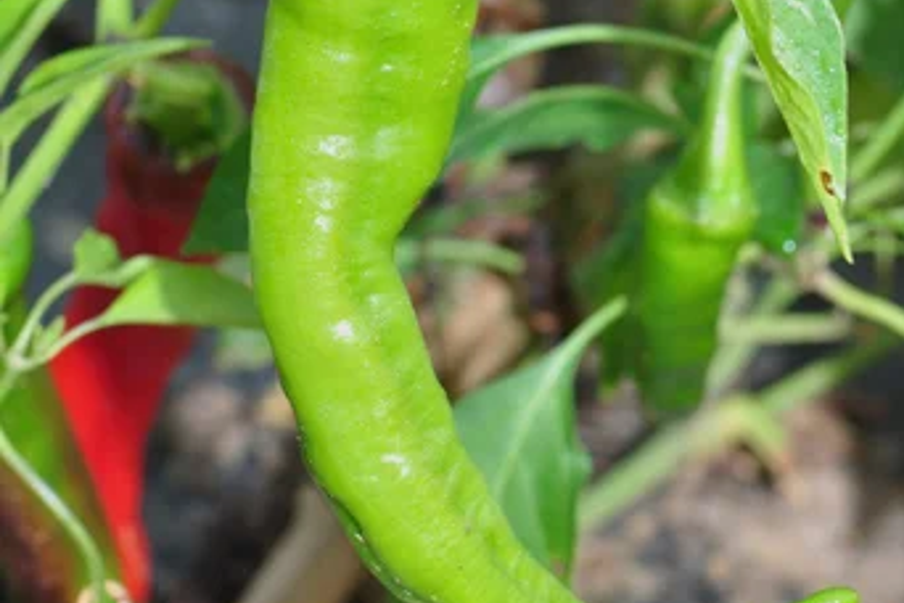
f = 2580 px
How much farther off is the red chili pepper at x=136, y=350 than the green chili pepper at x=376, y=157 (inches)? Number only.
7.3
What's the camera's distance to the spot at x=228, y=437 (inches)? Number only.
28.7
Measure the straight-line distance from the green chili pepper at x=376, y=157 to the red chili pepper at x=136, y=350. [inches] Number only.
7.9
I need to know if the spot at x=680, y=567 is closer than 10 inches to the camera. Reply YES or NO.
NO
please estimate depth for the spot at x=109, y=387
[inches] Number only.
22.2
